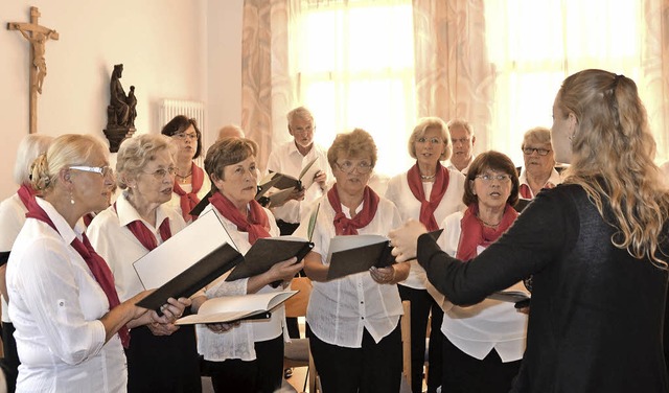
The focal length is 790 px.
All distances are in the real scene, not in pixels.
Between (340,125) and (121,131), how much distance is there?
222cm

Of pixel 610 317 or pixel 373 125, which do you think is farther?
pixel 373 125

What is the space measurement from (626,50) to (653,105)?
1.90ft

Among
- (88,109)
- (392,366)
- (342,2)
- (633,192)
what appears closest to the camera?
(633,192)

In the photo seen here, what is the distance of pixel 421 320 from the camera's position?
438cm

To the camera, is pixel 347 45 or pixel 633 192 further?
pixel 347 45

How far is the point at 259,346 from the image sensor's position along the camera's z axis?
3309 mm

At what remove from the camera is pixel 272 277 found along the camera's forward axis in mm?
3090

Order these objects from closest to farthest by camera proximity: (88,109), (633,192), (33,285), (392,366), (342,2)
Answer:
(633,192) < (33,285) < (392,366) < (88,109) < (342,2)

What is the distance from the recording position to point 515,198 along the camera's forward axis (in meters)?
3.62

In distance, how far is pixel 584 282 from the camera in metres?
1.80

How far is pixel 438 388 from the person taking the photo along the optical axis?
14.1 ft

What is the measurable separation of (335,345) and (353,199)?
698 millimetres

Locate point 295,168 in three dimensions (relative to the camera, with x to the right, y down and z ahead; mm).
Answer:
(-304, -215, 6160)

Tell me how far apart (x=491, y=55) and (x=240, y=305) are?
214 inches

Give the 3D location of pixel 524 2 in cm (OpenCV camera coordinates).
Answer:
(179, -183, 750)

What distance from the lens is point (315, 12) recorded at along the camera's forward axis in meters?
8.05

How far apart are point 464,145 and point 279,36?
10.5 ft

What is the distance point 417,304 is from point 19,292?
253 centimetres

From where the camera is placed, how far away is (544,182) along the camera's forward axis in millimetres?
4586

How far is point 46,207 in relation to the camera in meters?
2.36

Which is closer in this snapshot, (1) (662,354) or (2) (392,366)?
(1) (662,354)

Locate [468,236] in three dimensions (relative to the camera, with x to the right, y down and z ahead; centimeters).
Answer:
(59, 18, 346)
